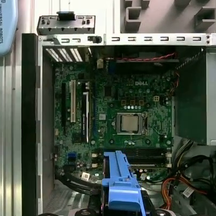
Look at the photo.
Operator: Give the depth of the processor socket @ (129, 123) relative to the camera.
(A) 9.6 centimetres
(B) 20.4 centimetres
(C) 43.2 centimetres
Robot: (C) 43.2 centimetres
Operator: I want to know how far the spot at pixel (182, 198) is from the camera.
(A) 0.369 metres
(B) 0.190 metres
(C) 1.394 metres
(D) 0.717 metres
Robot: (A) 0.369 metres
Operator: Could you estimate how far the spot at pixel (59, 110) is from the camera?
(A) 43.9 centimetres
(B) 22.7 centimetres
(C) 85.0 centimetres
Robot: (A) 43.9 centimetres
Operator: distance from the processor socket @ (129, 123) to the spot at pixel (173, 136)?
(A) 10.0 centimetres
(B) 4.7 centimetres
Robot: (A) 10.0 centimetres
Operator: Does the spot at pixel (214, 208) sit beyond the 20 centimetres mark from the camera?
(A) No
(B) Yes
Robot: (B) Yes
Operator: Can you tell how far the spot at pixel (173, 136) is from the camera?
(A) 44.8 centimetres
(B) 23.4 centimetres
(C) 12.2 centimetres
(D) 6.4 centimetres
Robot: (A) 44.8 centimetres
